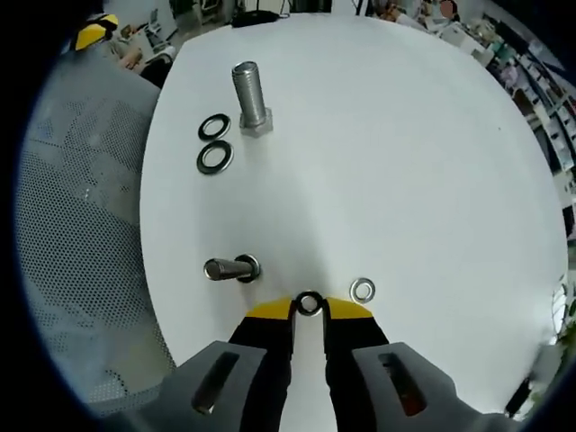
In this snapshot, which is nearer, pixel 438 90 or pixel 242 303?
pixel 242 303

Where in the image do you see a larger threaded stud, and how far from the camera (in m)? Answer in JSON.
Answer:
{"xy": [250, 97], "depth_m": 0.119}

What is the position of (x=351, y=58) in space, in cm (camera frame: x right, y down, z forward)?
(7.5, -24.0, 20.7)

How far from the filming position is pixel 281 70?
191mm

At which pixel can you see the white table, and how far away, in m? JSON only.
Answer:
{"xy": [405, 162], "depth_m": 0.159}

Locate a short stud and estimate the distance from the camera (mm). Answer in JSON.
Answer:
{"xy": [231, 268], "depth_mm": 83}

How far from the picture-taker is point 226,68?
0.641ft

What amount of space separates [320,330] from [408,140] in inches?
7.66

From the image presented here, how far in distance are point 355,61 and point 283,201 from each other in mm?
244

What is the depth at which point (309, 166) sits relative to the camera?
0.153m

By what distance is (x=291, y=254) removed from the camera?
13.5 centimetres

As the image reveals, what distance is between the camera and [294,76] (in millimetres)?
187

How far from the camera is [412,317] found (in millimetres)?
123

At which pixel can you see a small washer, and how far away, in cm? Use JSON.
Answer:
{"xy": [309, 303], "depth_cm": 12.4}

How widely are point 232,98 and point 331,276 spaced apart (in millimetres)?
207

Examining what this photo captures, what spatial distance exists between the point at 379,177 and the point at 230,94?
18.5 cm

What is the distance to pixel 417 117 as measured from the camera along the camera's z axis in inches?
6.99

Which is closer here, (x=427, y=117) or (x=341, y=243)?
(x=341, y=243)

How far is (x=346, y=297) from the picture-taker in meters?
0.128

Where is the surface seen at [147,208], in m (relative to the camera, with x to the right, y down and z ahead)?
(-0.150, -0.008, 0.141)

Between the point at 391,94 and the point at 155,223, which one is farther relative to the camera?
the point at 391,94
